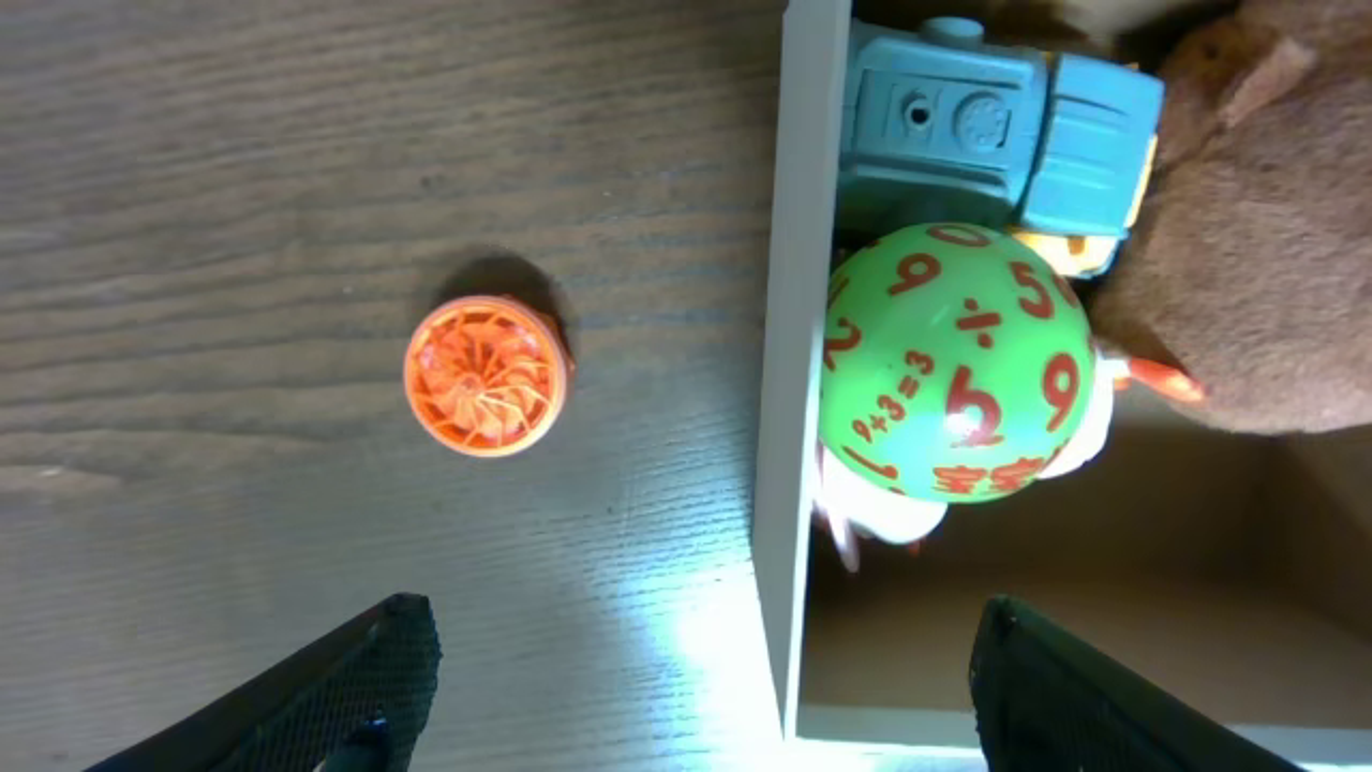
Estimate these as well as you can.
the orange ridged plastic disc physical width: 5.1 centimeters
